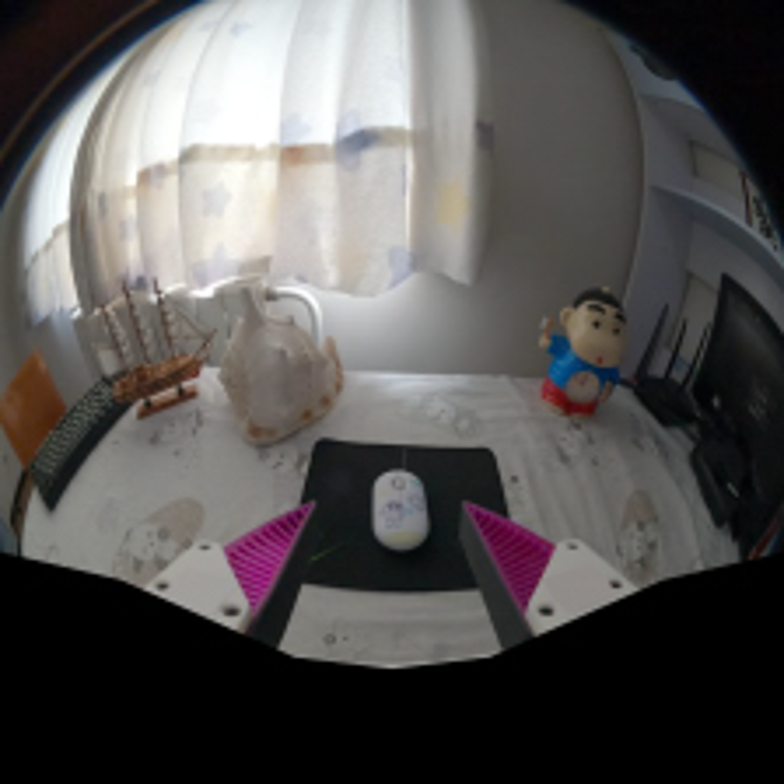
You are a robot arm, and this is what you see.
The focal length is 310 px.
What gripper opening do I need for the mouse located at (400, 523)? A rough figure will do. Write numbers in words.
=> six centimetres
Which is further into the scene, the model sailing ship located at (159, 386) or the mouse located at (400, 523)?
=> the model sailing ship
